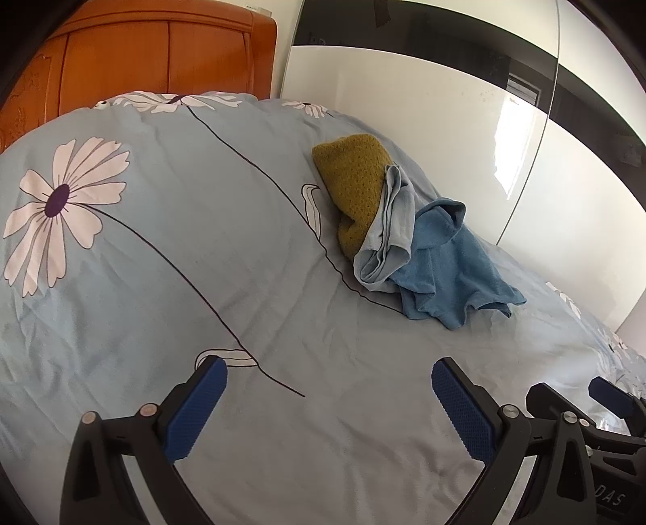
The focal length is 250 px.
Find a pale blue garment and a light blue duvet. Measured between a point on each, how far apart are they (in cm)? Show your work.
Pale blue garment: at (390, 230), depth: about 31.4 cm
Light blue duvet: at (161, 262), depth: about 19.7 cm
Gap across the image: about 24.4 cm
Depth gap = 31.4 - 19.7 = 11.7 cm
Distance = sqrt(gap across the image^2 + depth gap^2) = sqrt(24.4^2 + 11.7^2) = 27.1 cm
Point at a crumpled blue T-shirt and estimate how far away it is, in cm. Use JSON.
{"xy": [447, 262], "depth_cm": 40.4}
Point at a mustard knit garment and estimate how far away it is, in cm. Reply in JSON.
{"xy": [351, 182], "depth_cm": 31.5}
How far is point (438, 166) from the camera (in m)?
0.796
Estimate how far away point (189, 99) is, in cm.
27.4
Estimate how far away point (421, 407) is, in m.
0.250
